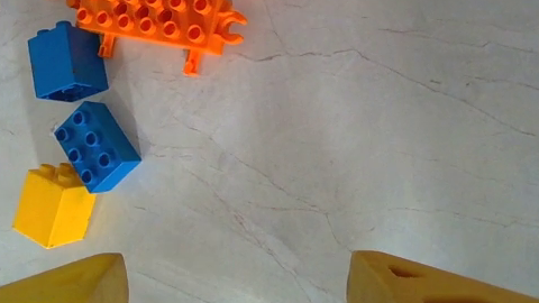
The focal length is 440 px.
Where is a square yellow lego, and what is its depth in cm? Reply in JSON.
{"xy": [53, 214], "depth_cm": 25.7}
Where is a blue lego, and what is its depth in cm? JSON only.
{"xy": [69, 69], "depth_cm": 26.1}
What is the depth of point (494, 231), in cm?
19.9
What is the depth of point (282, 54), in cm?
24.4
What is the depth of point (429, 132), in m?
0.213
